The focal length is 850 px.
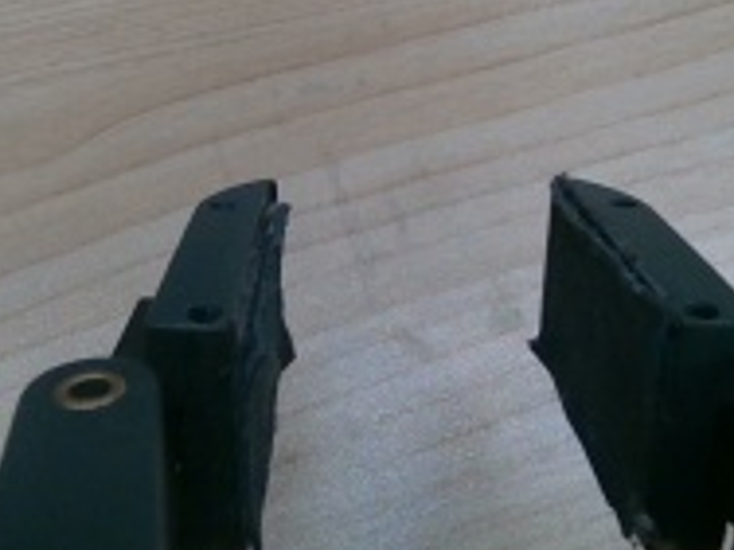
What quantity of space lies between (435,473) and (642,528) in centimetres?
5.5

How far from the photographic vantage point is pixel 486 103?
0.165 metres

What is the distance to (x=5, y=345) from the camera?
141 mm

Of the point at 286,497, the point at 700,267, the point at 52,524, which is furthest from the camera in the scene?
the point at 286,497

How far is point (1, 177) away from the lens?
0.502ft

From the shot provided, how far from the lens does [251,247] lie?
3.45 inches

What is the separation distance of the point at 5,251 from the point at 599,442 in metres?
0.106

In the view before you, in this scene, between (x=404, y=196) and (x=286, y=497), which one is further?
(x=404, y=196)

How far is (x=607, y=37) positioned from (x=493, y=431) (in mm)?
86

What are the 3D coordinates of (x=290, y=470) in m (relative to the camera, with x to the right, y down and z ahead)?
(-0.012, 0.030, 0.136)

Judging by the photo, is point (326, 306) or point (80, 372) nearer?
point (80, 372)

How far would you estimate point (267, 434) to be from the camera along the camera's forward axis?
9.2cm

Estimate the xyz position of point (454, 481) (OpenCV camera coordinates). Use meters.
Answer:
(0.014, 0.032, 0.136)

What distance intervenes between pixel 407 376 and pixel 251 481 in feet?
0.206

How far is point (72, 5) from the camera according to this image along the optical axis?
169 millimetres

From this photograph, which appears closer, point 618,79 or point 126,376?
point 126,376

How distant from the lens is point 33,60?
0.163m

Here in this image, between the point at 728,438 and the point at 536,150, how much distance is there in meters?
0.091

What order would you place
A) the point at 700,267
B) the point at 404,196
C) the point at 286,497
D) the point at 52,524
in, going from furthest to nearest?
the point at 404,196
the point at 286,497
the point at 700,267
the point at 52,524

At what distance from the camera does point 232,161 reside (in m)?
0.157

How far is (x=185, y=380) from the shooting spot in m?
0.075

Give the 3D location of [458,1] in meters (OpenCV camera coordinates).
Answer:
(0.019, -0.057, 0.174)

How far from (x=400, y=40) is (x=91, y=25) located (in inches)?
2.49
